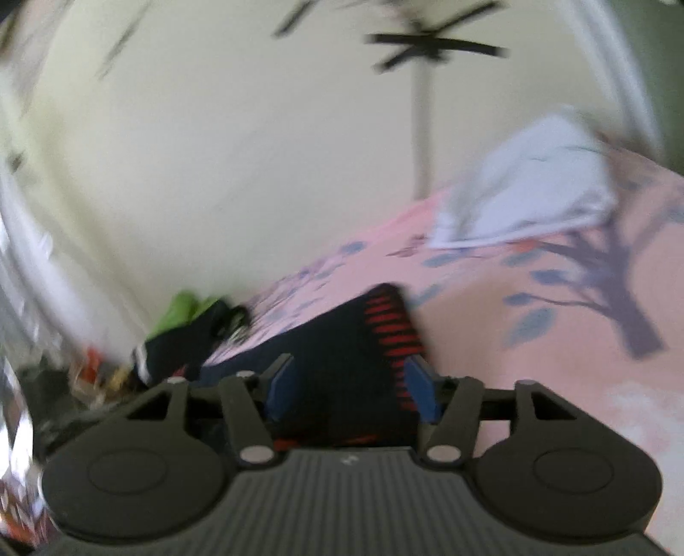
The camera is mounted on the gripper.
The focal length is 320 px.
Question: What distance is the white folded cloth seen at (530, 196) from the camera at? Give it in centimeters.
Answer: The white folded cloth seen at (530, 196) lies at roughly 24.0 cm from the camera.

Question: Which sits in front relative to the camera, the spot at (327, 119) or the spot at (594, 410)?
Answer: Of the spot at (327, 119) and the spot at (594, 410), nearest the camera position is the spot at (594, 410).

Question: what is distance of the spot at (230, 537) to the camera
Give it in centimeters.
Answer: The distance from the camera to the spot at (230, 537) is 3.5 cm.

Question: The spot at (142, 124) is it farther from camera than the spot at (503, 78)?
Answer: yep

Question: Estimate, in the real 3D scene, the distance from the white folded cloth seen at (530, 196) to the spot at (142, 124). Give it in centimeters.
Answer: The Euclidean distance from the white folded cloth seen at (530, 196) to the spot at (142, 124) measures 67.6 cm.

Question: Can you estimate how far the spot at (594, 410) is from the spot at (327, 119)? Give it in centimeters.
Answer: distance from the spot at (327, 119) to the spot at (594, 410) is roughly 46.0 cm

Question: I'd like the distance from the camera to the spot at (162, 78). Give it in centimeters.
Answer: The depth of the spot at (162, 78) is 41.5 cm.

